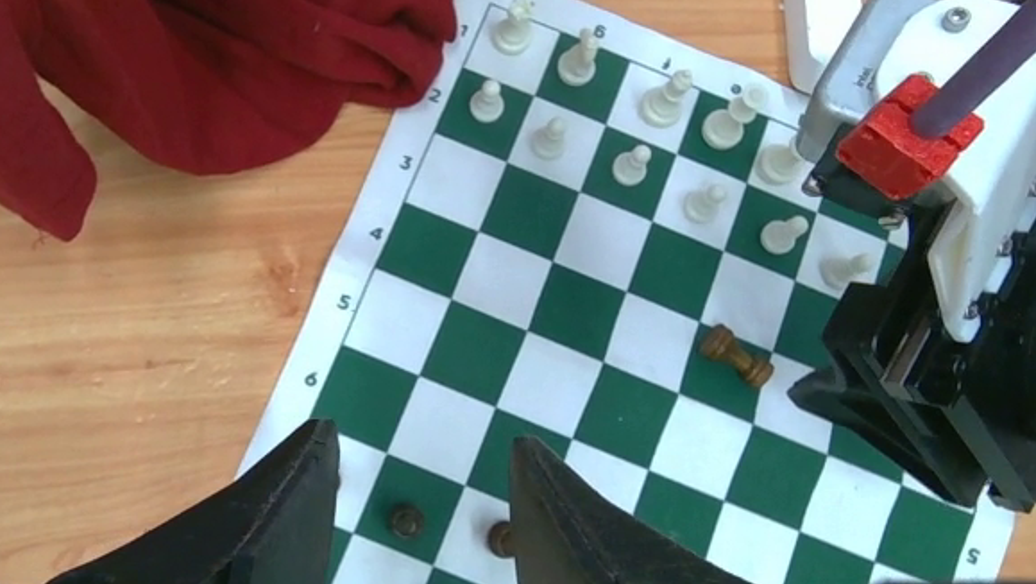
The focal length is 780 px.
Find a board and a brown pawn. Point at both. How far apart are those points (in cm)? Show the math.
Board: pixel (528, 287), depth ≈ 35.4 cm
Brown pawn: pixel (723, 350), depth ≈ 34.6 cm
Offset in the image plane ≈ 9.1 cm
Depth offset = 35.4 − 34.6 = 0.8 cm
Total distance = √(offset in the image plane² + depth offset²) = √(9.1² + 0.8²) = 9.1 cm
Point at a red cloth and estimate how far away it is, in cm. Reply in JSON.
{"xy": [212, 22], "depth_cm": 35.0}
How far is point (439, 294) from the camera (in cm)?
35.1
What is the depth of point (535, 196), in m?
0.36
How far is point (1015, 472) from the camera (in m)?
0.22
